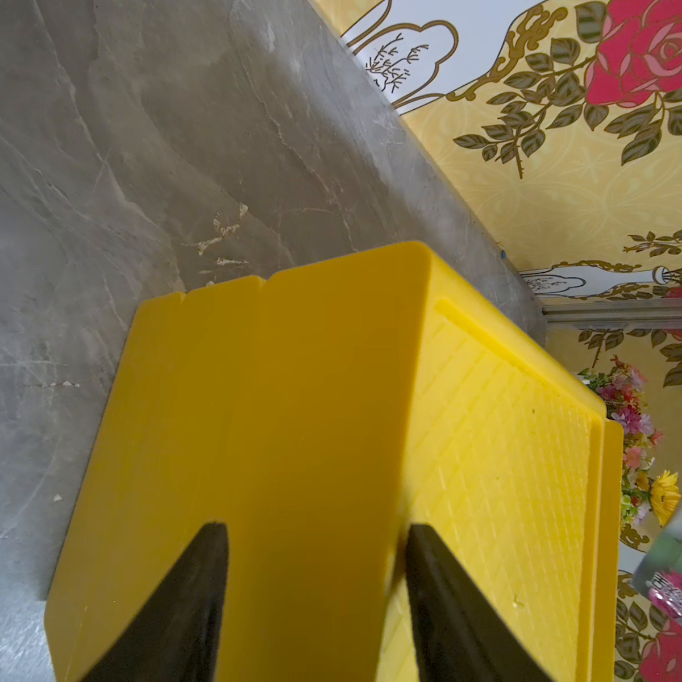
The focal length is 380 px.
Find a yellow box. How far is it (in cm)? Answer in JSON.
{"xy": [333, 403], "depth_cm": 9.8}
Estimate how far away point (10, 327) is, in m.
0.216
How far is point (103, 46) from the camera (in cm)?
24.8
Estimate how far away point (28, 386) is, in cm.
22.2
